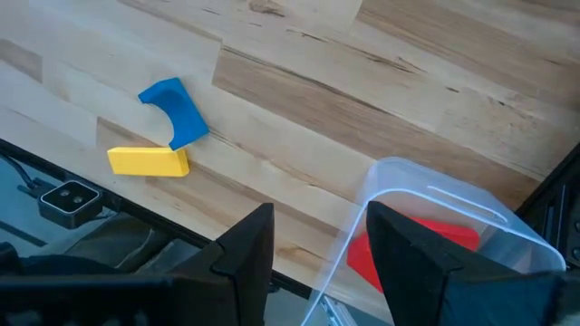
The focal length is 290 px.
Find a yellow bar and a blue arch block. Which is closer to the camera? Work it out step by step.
Yellow bar: pixel (136, 161), depth ≈ 32.1 cm
Blue arch block: pixel (166, 94), depth ≈ 27.2 cm
Comparison: 27.2 < 32.1
Closer: blue arch block
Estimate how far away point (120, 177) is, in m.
0.353
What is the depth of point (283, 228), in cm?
32.8
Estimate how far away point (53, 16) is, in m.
0.290
